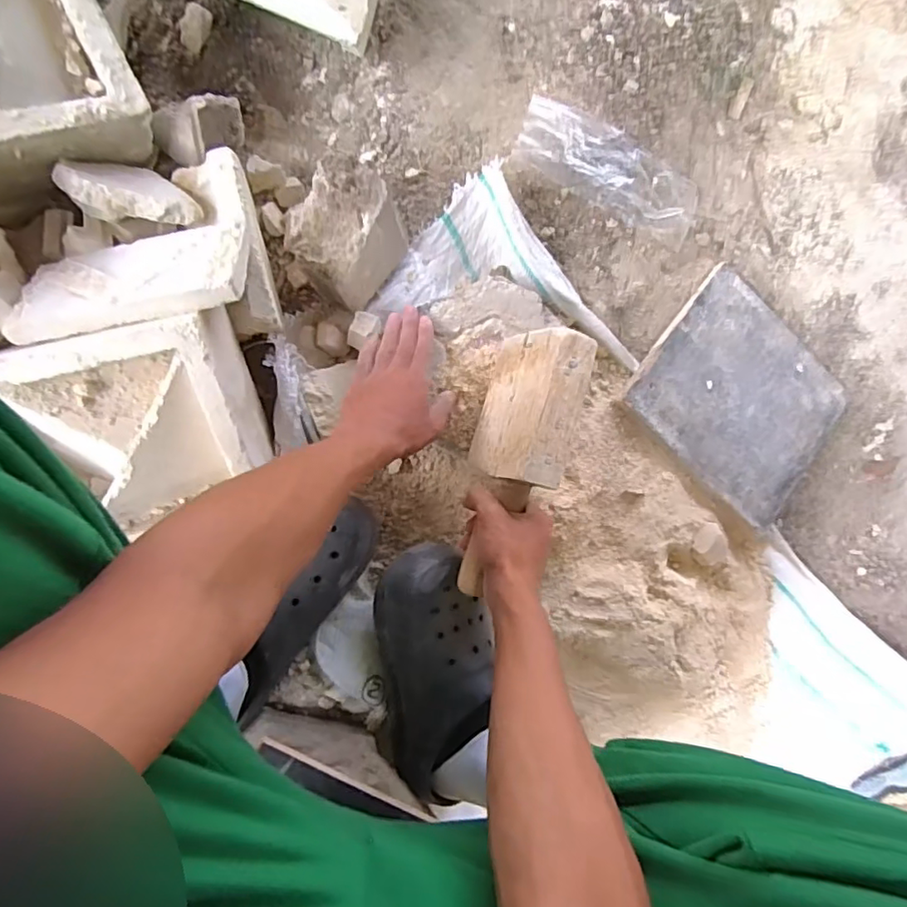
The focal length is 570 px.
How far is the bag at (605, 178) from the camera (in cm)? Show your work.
Edge pixels: (522, 120), (694, 218)
True size: about 24.1 cm
Size in pixels = sqrt((694 - 522)^2 + (218 - 120)^2) = 198 px
Distance = focal length * true size / size in pixels = 570 * 24.1 / 198 = 69.4 cm
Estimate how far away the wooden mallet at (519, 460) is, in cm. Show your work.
Edge pixels: (554, 327), (478, 596)
True size: about 26.3 cm
Size in pixels = sqrt((554 - 478)^2 + (596 - 327)^2) = 280 px
Distance = focal length * true size / size in pixels = 570 * 26.3 / 280 = 53.5 cm
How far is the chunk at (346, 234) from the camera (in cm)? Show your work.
Edge pixels: (379, 175), (312, 284)
True size: about 13.2 cm
Size in pixels = sqrt((379 - 312)^2 + (284 - 175)^2) = 128 px
Distance = focal length * true size / size in pixels = 570 * 13.2 / 128 = 58.8 cm
